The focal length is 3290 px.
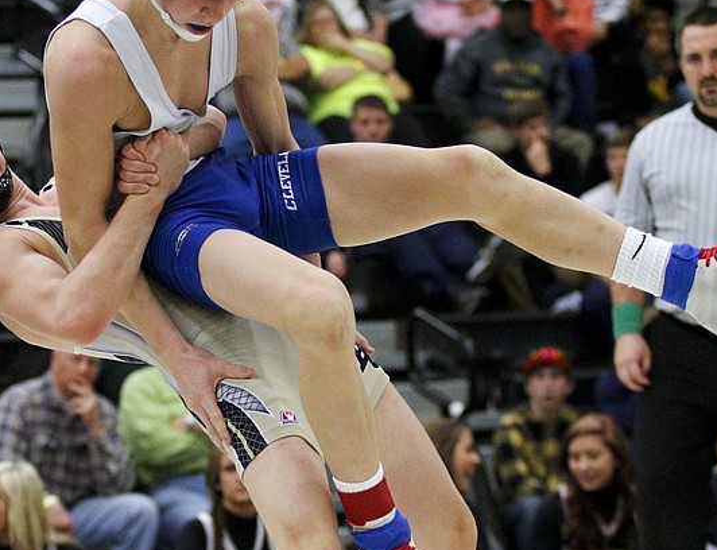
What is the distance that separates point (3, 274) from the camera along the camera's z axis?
6.31 meters

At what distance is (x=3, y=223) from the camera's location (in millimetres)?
6715

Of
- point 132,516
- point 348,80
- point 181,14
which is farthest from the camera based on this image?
point 348,80

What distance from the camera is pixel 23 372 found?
12.6 metres

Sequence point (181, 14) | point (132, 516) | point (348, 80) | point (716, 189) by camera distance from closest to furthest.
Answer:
point (181, 14)
point (716, 189)
point (132, 516)
point (348, 80)

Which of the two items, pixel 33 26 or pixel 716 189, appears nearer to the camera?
pixel 716 189

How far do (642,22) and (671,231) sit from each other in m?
9.16

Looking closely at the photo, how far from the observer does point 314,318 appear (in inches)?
230

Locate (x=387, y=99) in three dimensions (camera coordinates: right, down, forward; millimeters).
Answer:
(133, -807, 15107)

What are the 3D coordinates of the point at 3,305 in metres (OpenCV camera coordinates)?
(-0.68, 0.06, 6.34)

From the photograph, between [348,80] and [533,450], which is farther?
[348,80]

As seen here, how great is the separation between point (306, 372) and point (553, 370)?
658 cm

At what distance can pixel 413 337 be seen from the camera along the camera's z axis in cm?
1361

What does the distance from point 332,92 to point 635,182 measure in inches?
236

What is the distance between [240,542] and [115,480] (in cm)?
65

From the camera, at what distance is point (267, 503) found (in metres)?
6.14

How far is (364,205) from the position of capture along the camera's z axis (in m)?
6.41

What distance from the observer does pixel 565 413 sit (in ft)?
40.9

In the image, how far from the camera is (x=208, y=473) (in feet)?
37.0

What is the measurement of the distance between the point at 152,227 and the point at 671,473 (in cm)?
295

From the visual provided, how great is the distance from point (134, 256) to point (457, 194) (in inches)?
25.1

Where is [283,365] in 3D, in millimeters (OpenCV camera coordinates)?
(-146, 177, 6415)

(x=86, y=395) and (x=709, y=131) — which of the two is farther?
(x=86, y=395)
